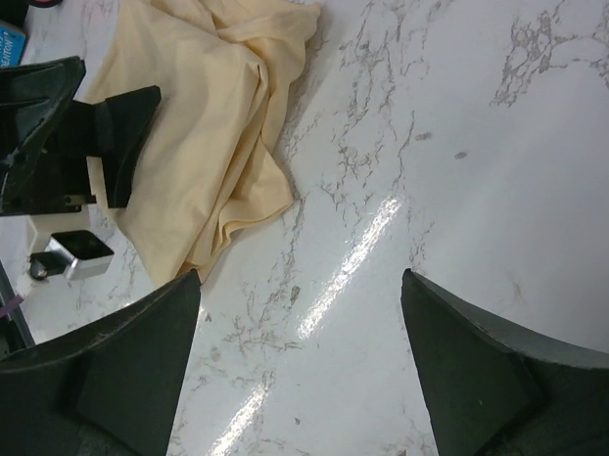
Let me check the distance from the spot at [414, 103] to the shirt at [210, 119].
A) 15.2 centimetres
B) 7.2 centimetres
A)
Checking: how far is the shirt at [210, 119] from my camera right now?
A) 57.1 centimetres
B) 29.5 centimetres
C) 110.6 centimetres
B)
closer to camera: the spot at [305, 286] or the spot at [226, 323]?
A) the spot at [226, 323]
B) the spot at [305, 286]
B)
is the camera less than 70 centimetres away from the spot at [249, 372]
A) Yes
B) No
A)
